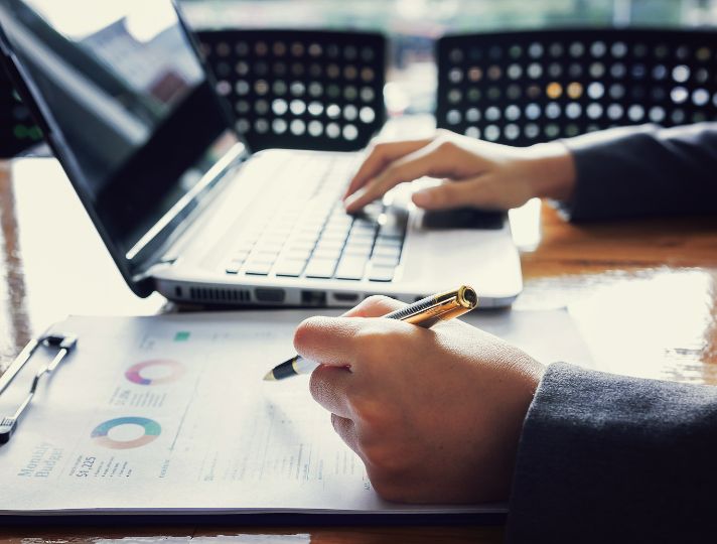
nearer the camera? the gold pen at (x=407, y=313) or the laptop keyboard
Return JSON. Answer: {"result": "gold pen"}
How far away from the viewer does the spot at pixel (x=232, y=347) sit? (in metres) Return JSON. Answer: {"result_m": 0.644}
Let me know the depth of the spot at pixel (x=464, y=170). (in metres) Return JSON. Answer: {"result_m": 0.798}
Give me the range from the camera to the spot at pixel (x=377, y=111). (in metres) Return JSON. Answer: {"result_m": 1.016}
How far off is the spot at pixel (x=126, y=417) from whoever took this picture? (in metres) Return JSON. Answer: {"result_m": 0.581}
